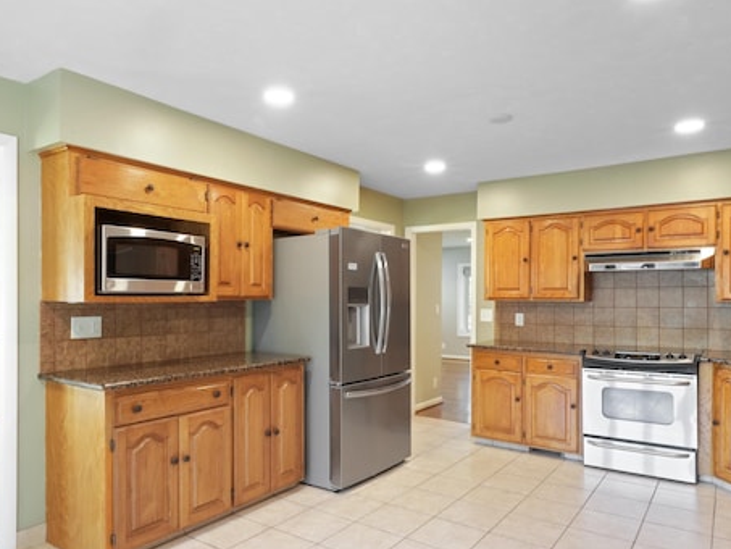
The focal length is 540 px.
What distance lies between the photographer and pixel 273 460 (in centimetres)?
339

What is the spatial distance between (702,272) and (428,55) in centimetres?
317

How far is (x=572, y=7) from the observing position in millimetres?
2143

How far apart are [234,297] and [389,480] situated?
1.70 metres

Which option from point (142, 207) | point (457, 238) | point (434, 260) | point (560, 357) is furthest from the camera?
point (457, 238)

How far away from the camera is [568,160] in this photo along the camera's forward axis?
173 inches

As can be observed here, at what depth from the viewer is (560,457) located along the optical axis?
172 inches

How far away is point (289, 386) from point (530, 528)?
1.68 m

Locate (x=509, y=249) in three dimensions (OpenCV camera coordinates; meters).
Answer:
(1.31, -0.22, 4.93)

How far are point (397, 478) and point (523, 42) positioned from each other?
291 cm

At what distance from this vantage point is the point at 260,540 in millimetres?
2838

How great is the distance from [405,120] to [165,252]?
5.58 ft

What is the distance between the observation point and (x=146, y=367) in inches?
121

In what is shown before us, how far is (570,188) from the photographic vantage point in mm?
4705

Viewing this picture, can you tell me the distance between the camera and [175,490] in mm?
2751

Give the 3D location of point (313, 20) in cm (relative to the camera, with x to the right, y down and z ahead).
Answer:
(-22, -105, 224)

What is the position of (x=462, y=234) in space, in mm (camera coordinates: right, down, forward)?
(1558, -631, 8730)

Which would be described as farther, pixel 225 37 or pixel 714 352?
pixel 714 352

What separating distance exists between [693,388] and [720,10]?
2638 millimetres

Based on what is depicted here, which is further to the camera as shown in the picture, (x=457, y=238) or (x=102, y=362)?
(x=457, y=238)

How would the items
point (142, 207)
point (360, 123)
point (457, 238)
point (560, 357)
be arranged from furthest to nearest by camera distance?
point (457, 238), point (560, 357), point (360, 123), point (142, 207)

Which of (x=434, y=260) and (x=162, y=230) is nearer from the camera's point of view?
(x=162, y=230)

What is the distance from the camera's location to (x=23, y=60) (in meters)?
2.58
